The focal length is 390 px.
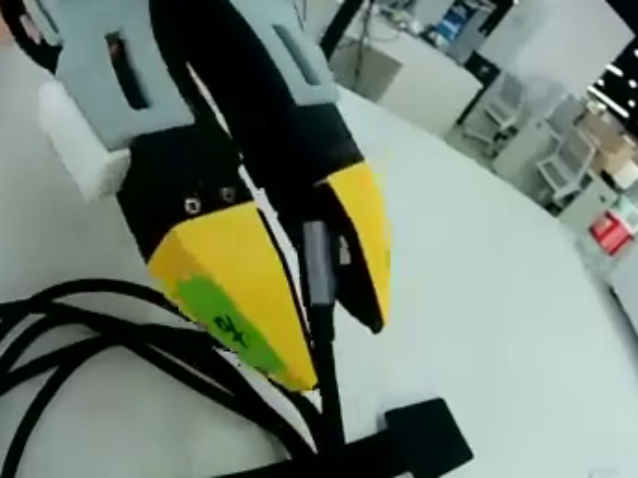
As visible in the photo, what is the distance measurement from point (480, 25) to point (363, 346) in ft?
18.95

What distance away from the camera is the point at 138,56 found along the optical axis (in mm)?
76

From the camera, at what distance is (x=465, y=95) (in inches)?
68.34

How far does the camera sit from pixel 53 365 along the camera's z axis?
0.10 meters

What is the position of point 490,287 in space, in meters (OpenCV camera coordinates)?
(0.127, 0.033, 0.271)

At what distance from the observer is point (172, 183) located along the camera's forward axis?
7.3cm

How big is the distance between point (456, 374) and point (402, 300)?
0.05 m

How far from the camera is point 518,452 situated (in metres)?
0.16

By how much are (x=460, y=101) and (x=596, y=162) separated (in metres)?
1.85

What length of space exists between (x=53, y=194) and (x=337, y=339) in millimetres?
149

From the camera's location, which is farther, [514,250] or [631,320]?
[631,320]

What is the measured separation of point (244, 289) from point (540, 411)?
0.21 meters

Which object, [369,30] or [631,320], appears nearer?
[631,320]

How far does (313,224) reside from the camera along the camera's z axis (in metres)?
0.10

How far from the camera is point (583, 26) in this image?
10.510 feet

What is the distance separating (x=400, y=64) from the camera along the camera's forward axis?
1608 millimetres

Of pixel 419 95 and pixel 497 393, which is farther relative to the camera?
pixel 419 95

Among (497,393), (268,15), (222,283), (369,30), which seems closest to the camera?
(222,283)

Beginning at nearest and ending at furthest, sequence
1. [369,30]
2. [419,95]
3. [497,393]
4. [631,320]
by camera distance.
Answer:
[497,393], [631,320], [369,30], [419,95]

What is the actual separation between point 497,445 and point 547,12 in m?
4.67

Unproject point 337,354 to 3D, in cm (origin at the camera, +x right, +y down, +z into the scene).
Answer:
(0.8, 4.9, 16.2)

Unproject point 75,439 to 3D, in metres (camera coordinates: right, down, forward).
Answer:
(-0.075, 0.056, 0.090)

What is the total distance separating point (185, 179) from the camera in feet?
0.24
